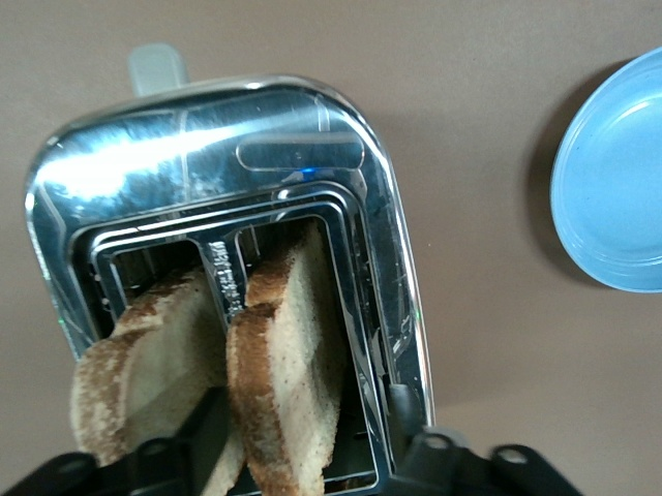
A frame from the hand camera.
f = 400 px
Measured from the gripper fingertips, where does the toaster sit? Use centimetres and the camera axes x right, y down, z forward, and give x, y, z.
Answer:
(-4.0, -9.2, -1.5)
